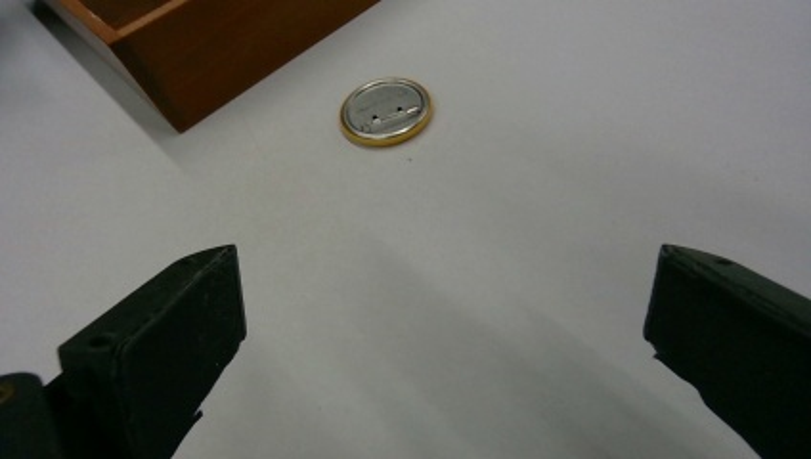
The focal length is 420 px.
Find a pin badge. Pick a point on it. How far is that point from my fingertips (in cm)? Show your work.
Where the fingertips would meet: pixel (437, 261), depth ≈ 11.2 cm
Pin badge: pixel (387, 109), depth ≈ 19.2 cm
Forward = object depth - fingertip depth = 19.2 - 11.2 = 8.0 cm
Right of the fingertips ≈ -1.7 cm
Down from the fingertips ≈ -6.4 cm
Distance = sqrt(forward^2 + right^2 + down^2) = sqrt(8.0^2 + (-1.7)^2 + (-6.4)^2) = 10.4 cm
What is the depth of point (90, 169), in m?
0.206
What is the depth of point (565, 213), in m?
0.152
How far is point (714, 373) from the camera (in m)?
0.071
